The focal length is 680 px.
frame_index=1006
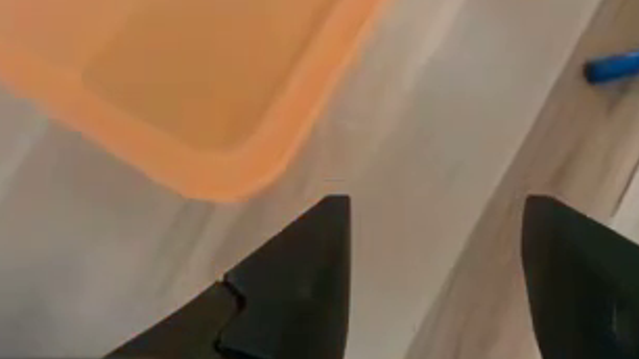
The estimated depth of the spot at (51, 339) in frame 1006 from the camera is 21.8 cm.
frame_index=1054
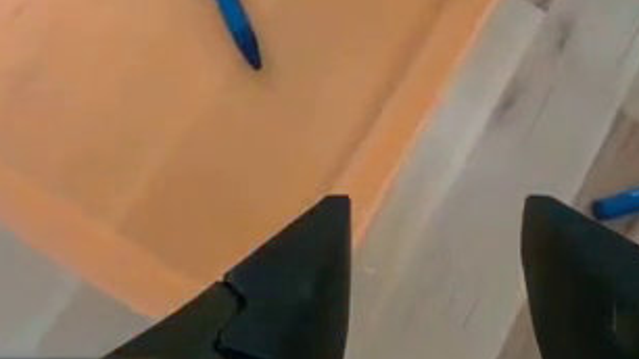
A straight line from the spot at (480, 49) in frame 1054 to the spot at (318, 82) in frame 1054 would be 6.6 cm long.
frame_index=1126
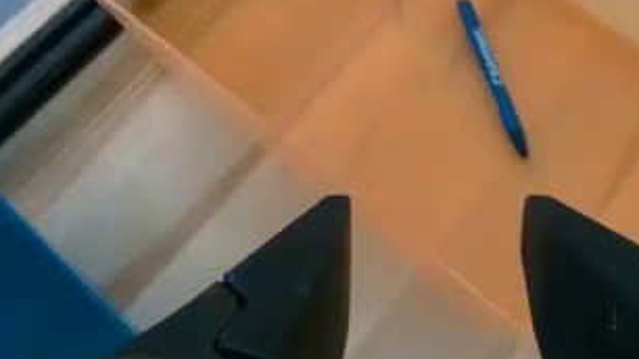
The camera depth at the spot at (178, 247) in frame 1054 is 23.7 cm.
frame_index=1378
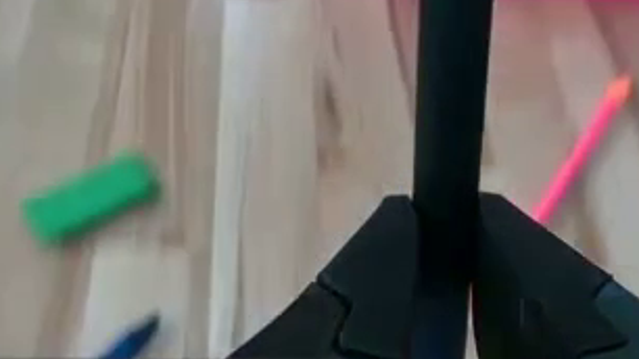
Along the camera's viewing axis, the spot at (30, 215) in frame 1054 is 23.5 cm out.
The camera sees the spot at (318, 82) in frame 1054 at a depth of 24.9 cm.
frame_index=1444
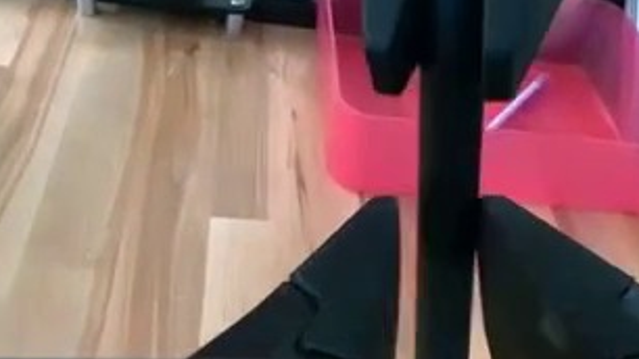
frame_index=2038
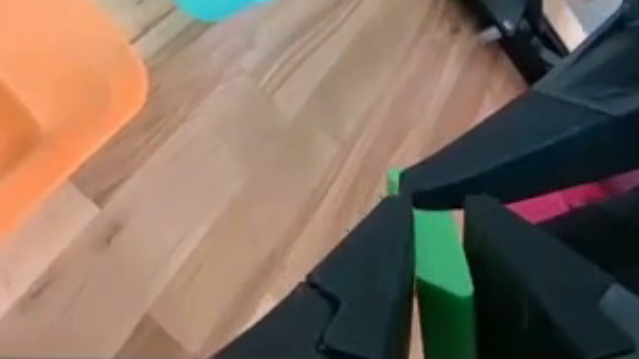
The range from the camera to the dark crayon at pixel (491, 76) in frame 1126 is 32.8 cm.
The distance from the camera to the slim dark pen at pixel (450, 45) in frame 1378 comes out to 8.9 cm.
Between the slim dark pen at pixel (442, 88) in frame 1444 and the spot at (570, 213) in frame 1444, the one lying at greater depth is the spot at (570, 213) in frame 1444.
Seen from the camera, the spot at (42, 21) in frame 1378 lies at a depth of 32.4 cm.
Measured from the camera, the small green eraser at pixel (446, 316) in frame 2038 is 9.2 cm away.
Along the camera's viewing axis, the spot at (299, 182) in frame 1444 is 42.2 cm out.
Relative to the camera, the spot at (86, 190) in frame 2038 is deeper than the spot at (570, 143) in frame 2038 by 17.8 cm.
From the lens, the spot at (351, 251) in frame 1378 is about 8.5 cm away.
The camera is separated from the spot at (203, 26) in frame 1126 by 34.1 cm.
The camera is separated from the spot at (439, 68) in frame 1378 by 9.1 cm.
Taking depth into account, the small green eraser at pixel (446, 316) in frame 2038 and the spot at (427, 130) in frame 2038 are 39.8 cm apart.
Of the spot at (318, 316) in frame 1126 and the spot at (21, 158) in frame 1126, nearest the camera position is the spot at (318, 316) in frame 1126.
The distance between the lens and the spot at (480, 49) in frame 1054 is 25.7 cm.
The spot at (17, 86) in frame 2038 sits 29.4 cm from the camera.
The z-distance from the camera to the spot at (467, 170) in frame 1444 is 10.1 cm.
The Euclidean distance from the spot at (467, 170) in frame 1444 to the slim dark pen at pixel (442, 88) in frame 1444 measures 1.3 cm.
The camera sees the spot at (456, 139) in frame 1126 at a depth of 32.8 cm.
